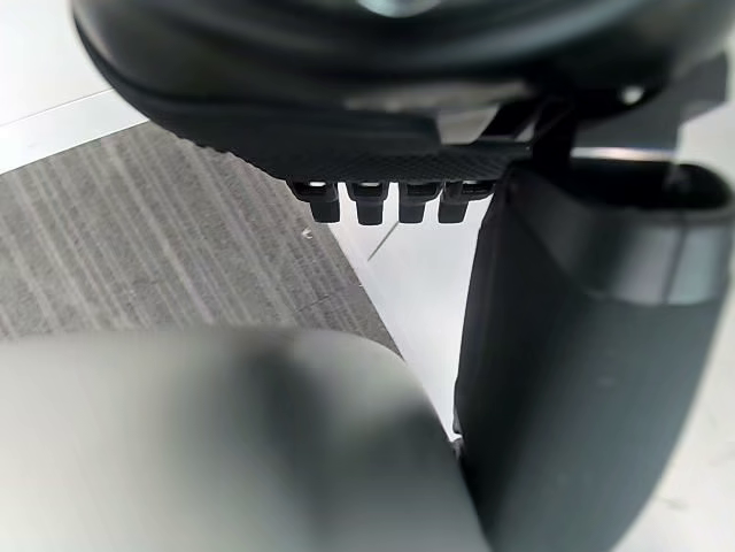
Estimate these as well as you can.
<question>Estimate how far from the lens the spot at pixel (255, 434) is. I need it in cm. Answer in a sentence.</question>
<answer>The spot at pixel (255, 434) sits about 6.7 centimeters away.</answer>
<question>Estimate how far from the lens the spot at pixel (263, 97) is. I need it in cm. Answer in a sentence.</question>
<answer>The spot at pixel (263, 97) sits about 4.7 centimeters away.</answer>
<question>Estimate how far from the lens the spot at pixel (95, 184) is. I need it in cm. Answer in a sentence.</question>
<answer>The spot at pixel (95, 184) sits about 55.6 centimeters away.</answer>
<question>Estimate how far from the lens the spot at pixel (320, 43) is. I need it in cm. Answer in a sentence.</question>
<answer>The spot at pixel (320, 43) sits about 4.1 centimeters away.</answer>
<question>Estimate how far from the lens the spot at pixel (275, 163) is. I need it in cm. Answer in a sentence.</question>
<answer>The spot at pixel (275, 163) sits about 6.3 centimeters away.</answer>
